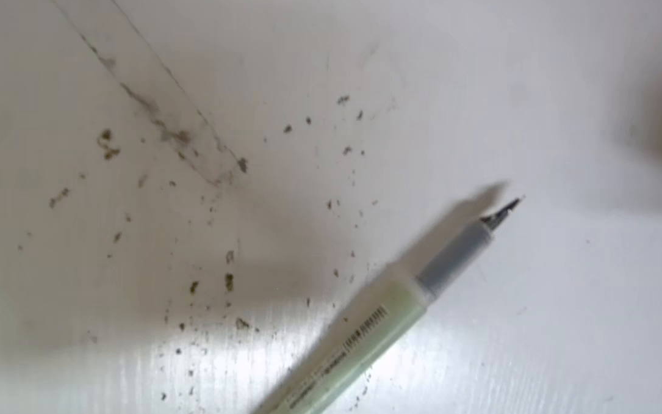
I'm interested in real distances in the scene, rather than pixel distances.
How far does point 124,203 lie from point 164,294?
0.090 ft

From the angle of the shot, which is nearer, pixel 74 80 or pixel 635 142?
pixel 74 80

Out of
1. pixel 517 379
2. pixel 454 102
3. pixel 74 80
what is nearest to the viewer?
pixel 74 80

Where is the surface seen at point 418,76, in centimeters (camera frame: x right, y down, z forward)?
(2.5, -3.5, 12.3)

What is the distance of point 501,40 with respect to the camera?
12.8cm

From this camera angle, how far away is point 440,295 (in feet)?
0.452

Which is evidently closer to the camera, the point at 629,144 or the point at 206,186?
the point at 206,186

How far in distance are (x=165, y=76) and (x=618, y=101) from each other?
14.0 cm

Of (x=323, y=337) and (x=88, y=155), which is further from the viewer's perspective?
(x=323, y=337)

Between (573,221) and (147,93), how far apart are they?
13.9cm

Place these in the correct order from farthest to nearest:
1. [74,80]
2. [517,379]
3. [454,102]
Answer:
1. [517,379]
2. [454,102]
3. [74,80]

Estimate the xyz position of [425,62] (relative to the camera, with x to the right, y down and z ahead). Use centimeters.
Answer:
(2.7, -3.9, 12.3)

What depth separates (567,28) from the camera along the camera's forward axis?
0.434 feet

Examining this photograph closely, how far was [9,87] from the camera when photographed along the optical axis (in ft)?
0.317

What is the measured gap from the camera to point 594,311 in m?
0.155

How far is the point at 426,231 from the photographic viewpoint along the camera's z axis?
0.133 metres

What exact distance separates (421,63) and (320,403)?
0.344 ft

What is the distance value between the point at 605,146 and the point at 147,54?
0.472 feet

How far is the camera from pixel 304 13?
112 millimetres

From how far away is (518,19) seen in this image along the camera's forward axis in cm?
12.8

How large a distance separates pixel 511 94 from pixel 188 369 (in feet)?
0.414

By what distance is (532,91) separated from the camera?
133 mm

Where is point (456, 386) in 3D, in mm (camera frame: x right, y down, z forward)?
(43, 59, 146)
